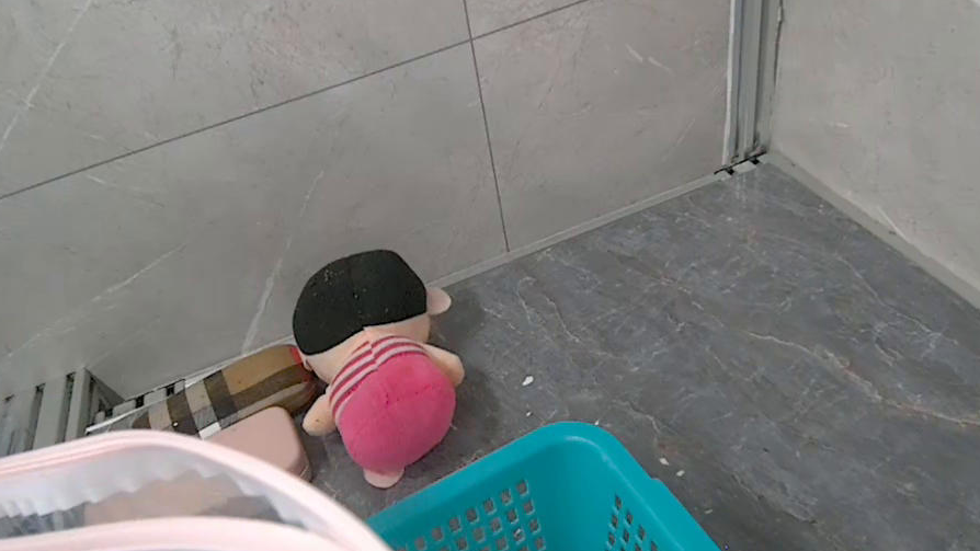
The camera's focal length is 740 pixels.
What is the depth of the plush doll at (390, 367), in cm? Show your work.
Physical span ≈ 11.1 cm
Opposite edges: (317, 376), (459, 360)
Span in the image = √((459 - 317)² + (376 - 360)²) = 143 px
Distance = focal length · physical span / span in the image = 740 · 11.1 / 143 = 57.4 cm
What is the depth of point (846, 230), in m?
0.644
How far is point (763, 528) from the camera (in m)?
0.459
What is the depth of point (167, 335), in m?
0.729
